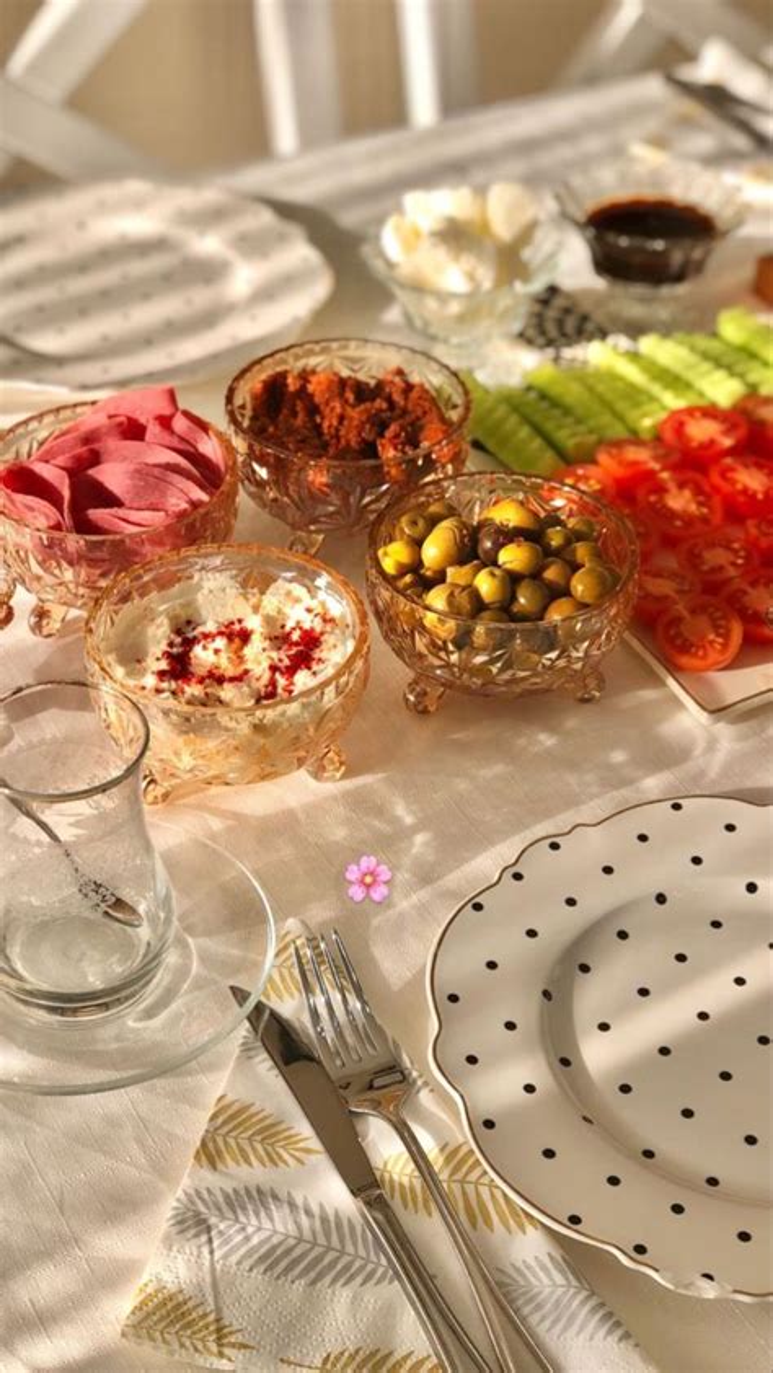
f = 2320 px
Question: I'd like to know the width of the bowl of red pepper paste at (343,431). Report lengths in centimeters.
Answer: about 11 cm

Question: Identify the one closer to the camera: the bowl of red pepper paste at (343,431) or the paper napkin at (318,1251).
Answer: the paper napkin

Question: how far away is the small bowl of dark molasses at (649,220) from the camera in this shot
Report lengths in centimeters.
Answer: about 128 cm

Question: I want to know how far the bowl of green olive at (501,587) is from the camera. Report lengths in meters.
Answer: about 0.95 m

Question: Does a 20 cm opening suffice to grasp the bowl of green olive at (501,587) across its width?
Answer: yep

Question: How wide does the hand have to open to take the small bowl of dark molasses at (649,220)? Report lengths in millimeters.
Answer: about 97 mm

